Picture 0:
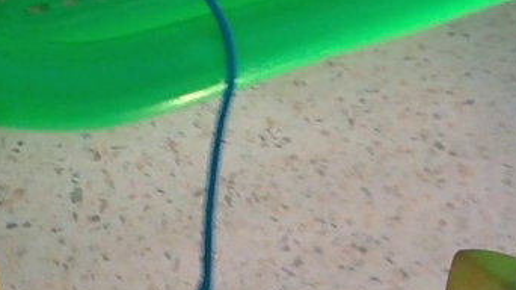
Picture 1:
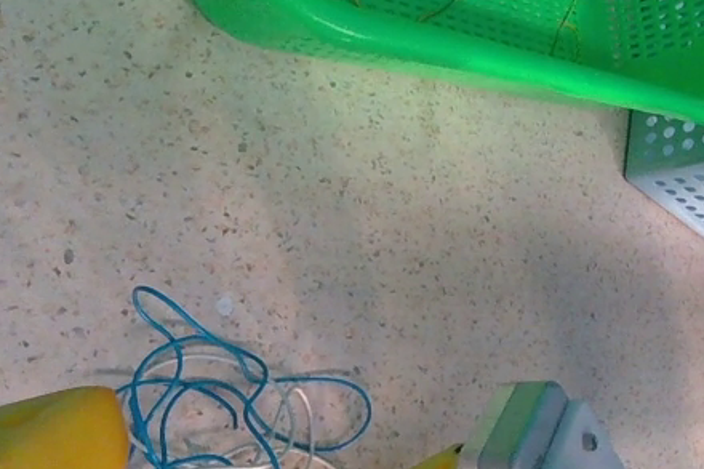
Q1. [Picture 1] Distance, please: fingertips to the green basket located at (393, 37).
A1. Around 157 mm to the green basket located at (393, 37).

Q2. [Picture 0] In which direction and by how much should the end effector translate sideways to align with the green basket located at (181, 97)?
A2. Close to 7 mm left.

